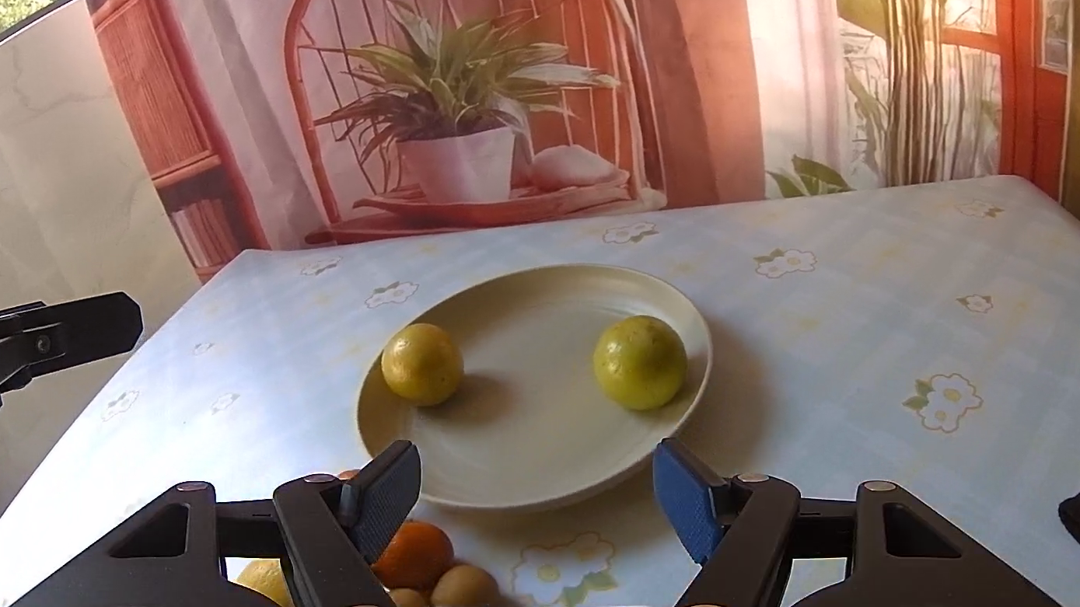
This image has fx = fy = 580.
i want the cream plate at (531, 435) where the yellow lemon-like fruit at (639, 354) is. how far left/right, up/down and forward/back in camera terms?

Right by 5.1 cm, up by 4.3 cm and back by 2.2 cm.

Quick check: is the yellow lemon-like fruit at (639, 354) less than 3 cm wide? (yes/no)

No.

